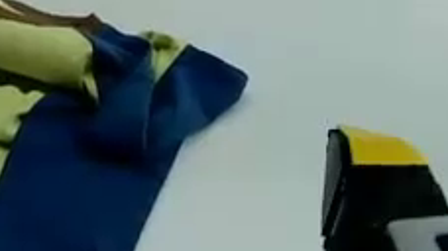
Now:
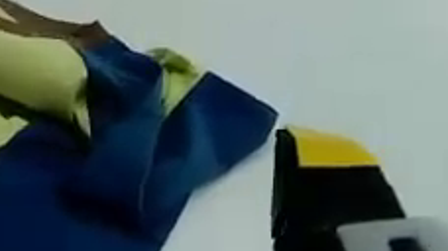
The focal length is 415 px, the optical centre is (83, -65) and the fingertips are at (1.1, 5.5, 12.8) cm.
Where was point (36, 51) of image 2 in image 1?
[49, 36]
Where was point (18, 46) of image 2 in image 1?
[34, 33]
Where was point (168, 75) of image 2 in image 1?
[155, 50]
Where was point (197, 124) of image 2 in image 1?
[183, 86]
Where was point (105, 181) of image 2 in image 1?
[113, 132]
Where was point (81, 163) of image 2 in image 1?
[92, 121]
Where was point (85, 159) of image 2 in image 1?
[95, 118]
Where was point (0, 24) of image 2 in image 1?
[16, 18]
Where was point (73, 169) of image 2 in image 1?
[86, 126]
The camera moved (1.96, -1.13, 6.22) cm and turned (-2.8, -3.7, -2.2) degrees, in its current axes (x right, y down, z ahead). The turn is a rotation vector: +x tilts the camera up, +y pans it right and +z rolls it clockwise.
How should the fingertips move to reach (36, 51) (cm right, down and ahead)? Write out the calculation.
Same point in image 1: (49, 36)
Lens distortion: small
Corrected for the turn = (49, 36) rotated by (2.8, 3.7, 2.2) degrees = (73, 14)
Disparity in x = 73 − 36 = 37 px
Pixels from centre = 73 − 83 = -10 px
Depth = (focal length × move right − pixels from centre × move ahead) / disparity = (415 × 1.96 − (-10) × 6.22) / 37 = (813.4 − (-62.2)) / 37 = 875.6 / 37 = 23.7 cm
Right of the camera ≈ -2.7 cm
Down from the camera ≈ 6.9 cm
Offset = (right, down, depth) − fingertips = (-2.7, 6.9, 23.7) − (1.1, 5.5, 12.8) = (-3.8, 1.4, 10.9) cm
Between the fingers? no
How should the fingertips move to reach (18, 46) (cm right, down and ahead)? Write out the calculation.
Same point in image 1: (34, 33)
Lens distortion: small
Corrected for the turn = (34, 33) rotated by (2.8, 3.7, 2.2) degrees = (58, 10)
Disparity in x = 58 − 18 = 40 px
Pixels from centre = 58 − 83 = -25 px
Depth = (focal length × move right − pixels from centre × move ahead) / disparity = (415 × 1.96 − (-25) × 6.22) / 40 = (813.4 − (-155.5)) / 40 = 968.9 / 40 = 24.2 cm
Right of the camera ≈ -3.9 cm
Down from the camera ≈ 6.7 cm
Offset = (right, down, depth) − fingertips = (-3.9, 6.7, 24.2) − (1.1, 5.5, 12.8) = (-5.0, 1.2, 11.4) cm
Between the fingers? no
